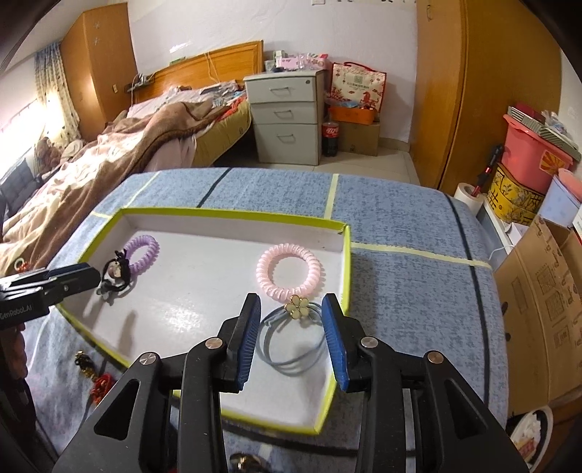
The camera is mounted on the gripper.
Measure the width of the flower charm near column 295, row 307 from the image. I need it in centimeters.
Approx. 1.6 cm.

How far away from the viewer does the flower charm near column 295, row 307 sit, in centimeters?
Approx. 14.7 cm.

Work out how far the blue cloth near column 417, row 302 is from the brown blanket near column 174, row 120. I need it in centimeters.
Approx. 97.5 cm.

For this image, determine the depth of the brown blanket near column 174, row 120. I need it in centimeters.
Approx. 72.3 cm.

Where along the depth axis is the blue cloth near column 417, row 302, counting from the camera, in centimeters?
Approx. 15.2 cm.

